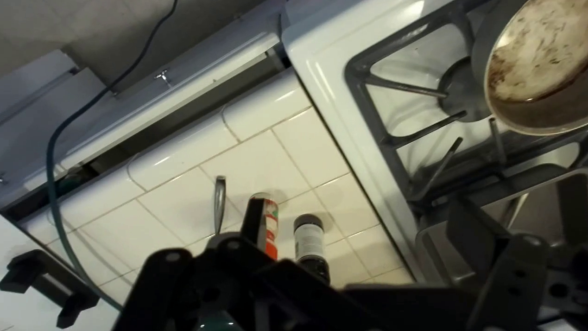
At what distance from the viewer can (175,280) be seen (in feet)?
0.313

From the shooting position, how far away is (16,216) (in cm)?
51.9

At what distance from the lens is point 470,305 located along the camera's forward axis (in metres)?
0.088

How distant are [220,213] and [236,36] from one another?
249mm

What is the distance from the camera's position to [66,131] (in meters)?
0.570

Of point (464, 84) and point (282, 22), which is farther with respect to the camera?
point (282, 22)

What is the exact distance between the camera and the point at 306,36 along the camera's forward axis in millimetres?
366

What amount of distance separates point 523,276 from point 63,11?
1.500 meters

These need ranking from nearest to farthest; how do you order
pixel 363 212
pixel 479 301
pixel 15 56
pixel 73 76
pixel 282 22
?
1. pixel 479 301
2. pixel 282 22
3. pixel 363 212
4. pixel 73 76
5. pixel 15 56

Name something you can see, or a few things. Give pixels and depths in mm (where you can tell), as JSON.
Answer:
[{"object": "metal utensil", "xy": [219, 203], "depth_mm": 473}, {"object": "cable", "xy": [55, 133]}]

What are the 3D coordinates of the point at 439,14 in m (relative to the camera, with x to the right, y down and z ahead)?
(0.150, -0.156, 0.351)

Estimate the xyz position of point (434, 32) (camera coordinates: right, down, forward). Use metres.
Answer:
(0.161, -0.153, 0.391)

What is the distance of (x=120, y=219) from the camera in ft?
1.623

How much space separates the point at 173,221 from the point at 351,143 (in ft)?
0.922

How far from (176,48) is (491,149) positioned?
3.674 ft

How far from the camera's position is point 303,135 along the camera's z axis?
0.427 meters

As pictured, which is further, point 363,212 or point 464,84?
point 363,212

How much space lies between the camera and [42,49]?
1.251m
